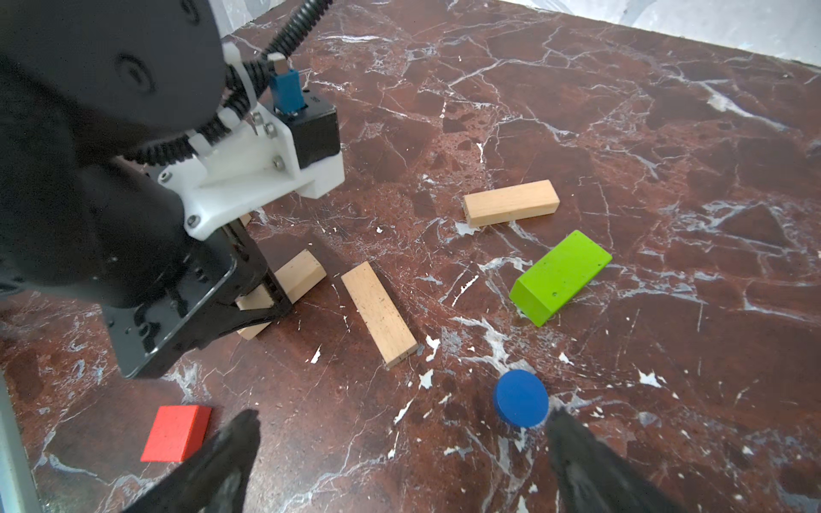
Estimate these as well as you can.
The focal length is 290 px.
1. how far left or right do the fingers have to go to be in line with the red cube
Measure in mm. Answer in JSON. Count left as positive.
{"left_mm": 144}
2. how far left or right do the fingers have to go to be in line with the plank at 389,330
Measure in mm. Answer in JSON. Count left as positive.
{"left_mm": 5}
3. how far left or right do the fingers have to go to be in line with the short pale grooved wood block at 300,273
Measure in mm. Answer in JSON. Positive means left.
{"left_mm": 77}
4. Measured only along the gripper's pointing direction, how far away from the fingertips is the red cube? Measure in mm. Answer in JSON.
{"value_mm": 65}
